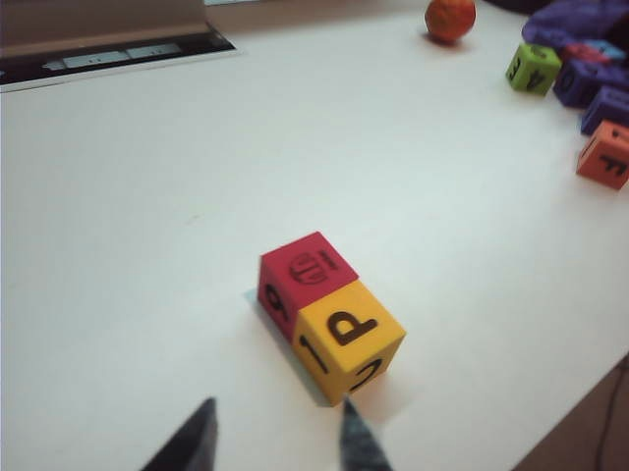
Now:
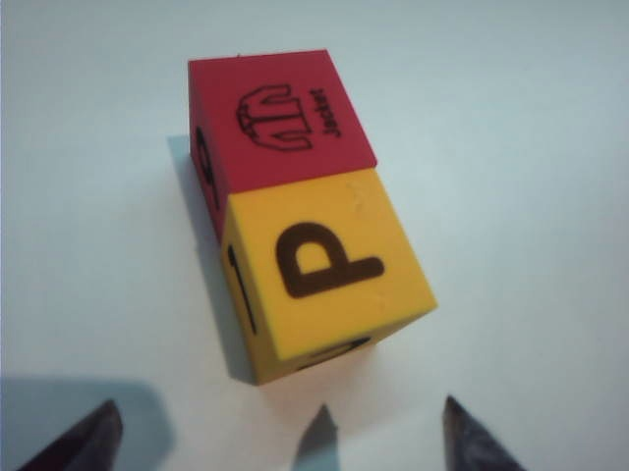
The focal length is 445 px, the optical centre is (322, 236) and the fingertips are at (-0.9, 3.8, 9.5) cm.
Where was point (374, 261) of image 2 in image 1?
[371, 321]
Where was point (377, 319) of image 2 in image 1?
[381, 344]
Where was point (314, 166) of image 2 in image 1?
[331, 286]
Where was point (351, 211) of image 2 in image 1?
[354, 301]
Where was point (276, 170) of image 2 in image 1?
[316, 292]
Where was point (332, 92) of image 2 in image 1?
[328, 250]
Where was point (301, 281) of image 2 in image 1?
[343, 337]
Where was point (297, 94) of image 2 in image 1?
[312, 255]
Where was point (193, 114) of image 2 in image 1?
[262, 279]
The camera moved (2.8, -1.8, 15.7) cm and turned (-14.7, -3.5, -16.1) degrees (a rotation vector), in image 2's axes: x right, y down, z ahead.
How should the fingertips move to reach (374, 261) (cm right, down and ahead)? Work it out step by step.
Same point in image 1: (371, 321)
Lens distortion: small
Corrected for the turn = (371, 321) rotated by (14.7, 3.5, 16.1) degrees = (388, 221)
Disparity in y = 221 - 261 = -40 px
Pixels from centre = 221 - 236 = -15 px
Depth = (focal length * move down - pixels from centre * move ahead) / disparity = (445 * (-1.8) - (-15) * 15.7) / (-40) = (-801 - (-235.5)) / (-40) = -565.5 / (-40) = 14.1 cm
Right of the camera = (x - centre x) * depth / focal length = (374 - 322) * 14.1 / 445 = 1.6 cm
Down from the camera = (y - centre y) * depth / focal length = (261 - 236) * 14.1 / 445 = 0.8 cm
Offset = (right, down, depth) - fingertips = (1.6, 0.8, 14.1) - (-0.9, 3.8, 9.5) = (2.5, -3.0, 4.6) cm
Between the fingers? no
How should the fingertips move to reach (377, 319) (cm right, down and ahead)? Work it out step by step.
Same point in image 1: (381, 344)
Lens distortion: small
Corrected for the turn = (381, 344) rotated by (14.7, 3.5, 16.1) degrees = (390, 245)
Disparity in y = 245 - 319 = -74 px
Pixels from centre = 245 - 236 = 9 px
Depth = (focal length * move down - pixels from centre * move ahead) / disparity = (445 * (-1.8) - 9 * 15.7) / (-74) = (-801 - 141.3) / (-74) = -942.3 / (-74) = 12.7 cm
Right of the camera = (x - centre x) * depth / focal length = (377 - 322) * 12.7 / 445 = 1.6 cm
Down from the camera = (y - centre y) * depth / focal length = (319 - 236) * 12.7 / 445 = 2.4 cm
Offset = (right, down, depth) - fingertips = (1.6, 2.4, 12.7) - (-0.9, 3.8, 9.5) = (2.5, -1.4, 3.2) cm
Between the fingers? no
